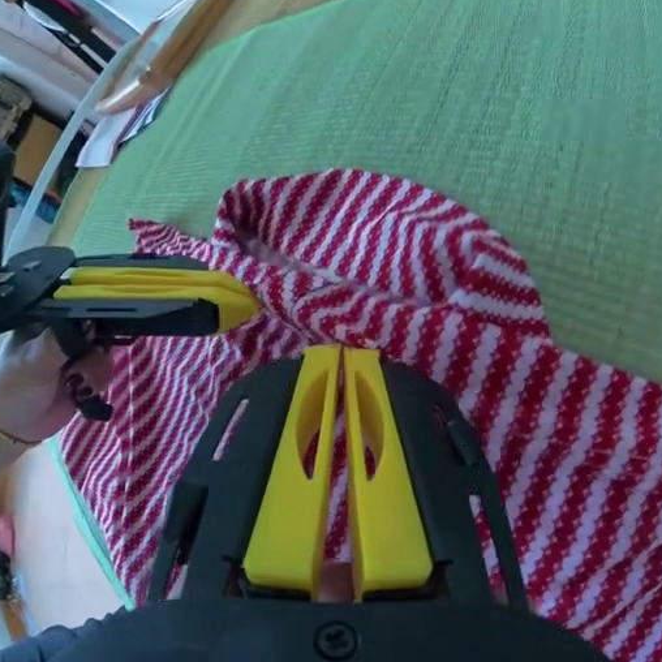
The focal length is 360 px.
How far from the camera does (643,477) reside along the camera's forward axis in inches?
4.90

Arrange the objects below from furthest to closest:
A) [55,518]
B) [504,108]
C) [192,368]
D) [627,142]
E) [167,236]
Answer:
[55,518] > [167,236] > [192,368] > [504,108] > [627,142]

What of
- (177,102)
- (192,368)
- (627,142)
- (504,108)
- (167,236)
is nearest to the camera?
(627,142)

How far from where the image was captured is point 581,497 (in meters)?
0.141

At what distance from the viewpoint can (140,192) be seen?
22.12 inches

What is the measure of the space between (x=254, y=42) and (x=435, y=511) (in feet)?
2.301

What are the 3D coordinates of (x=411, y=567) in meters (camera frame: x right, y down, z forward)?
(0.015, 0.043, 0.057)

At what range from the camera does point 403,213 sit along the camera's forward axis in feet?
0.789

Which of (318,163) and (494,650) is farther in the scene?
(318,163)

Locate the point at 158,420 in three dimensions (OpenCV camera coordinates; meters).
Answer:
(-0.173, 0.087, 0.333)

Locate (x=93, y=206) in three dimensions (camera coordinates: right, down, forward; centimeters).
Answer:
(-54.4, -29.3, 71.0)

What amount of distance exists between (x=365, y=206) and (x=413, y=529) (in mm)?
250

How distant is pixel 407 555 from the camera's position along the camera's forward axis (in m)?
0.059

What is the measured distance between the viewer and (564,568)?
132mm

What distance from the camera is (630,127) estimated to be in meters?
0.181

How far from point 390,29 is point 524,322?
1.228 feet

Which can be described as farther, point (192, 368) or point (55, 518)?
point (55, 518)

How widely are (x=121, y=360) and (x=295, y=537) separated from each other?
399 mm

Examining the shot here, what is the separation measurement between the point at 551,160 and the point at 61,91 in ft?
8.729

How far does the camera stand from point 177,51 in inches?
25.27

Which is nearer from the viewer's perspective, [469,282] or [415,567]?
[415,567]

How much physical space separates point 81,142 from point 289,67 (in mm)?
2502

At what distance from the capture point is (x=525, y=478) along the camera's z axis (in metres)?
0.160
